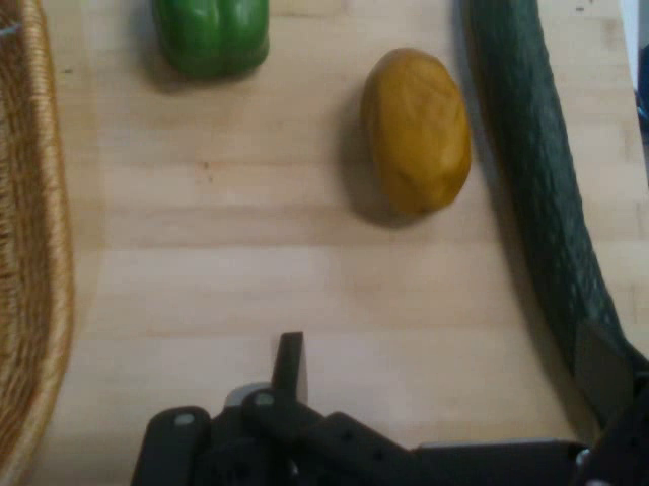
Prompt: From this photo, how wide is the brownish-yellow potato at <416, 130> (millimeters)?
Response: Around 53 mm across.

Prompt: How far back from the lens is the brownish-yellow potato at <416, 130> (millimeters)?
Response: It's 312 mm away.

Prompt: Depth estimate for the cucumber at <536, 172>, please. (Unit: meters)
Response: Maybe 0.337 m.

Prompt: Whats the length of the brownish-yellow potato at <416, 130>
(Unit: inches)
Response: Best guess, 3.6 in.

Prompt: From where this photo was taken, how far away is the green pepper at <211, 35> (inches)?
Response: 12.7 in from the camera.

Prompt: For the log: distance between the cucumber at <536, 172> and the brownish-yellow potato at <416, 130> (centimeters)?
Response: Best guess: 7.6 cm.

